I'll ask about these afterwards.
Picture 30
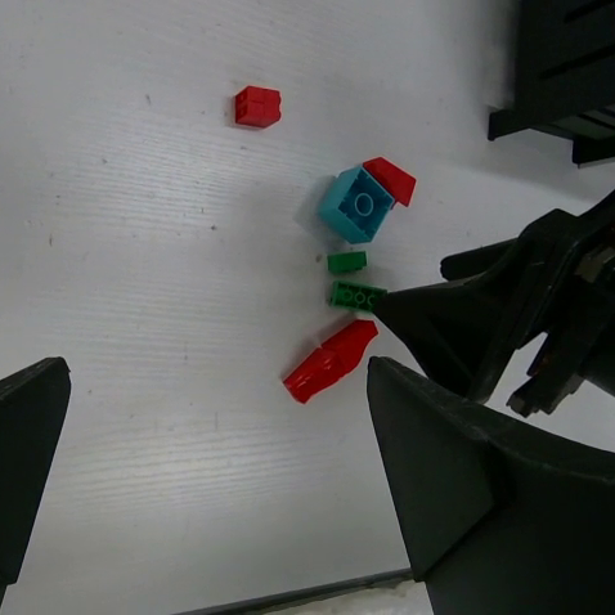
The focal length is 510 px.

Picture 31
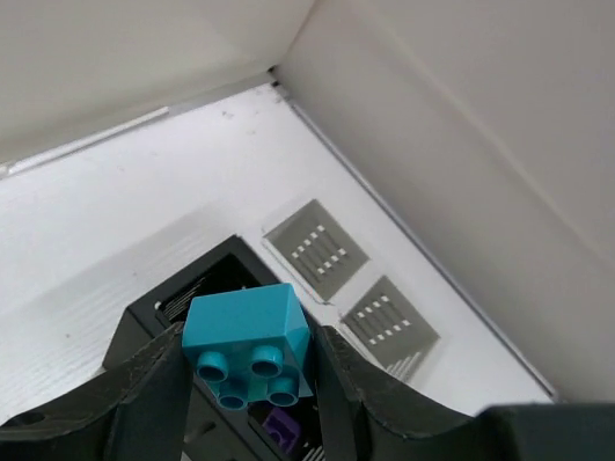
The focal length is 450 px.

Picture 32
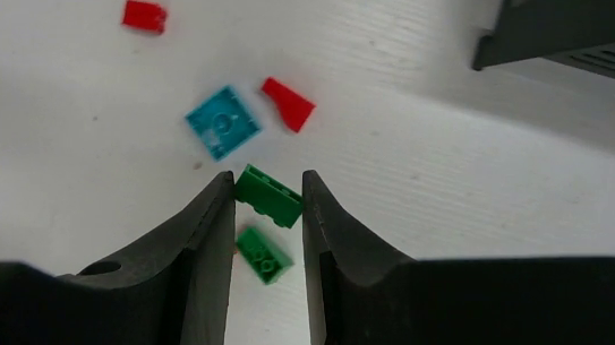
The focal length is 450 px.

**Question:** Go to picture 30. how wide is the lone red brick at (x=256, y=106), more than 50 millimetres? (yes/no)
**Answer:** no

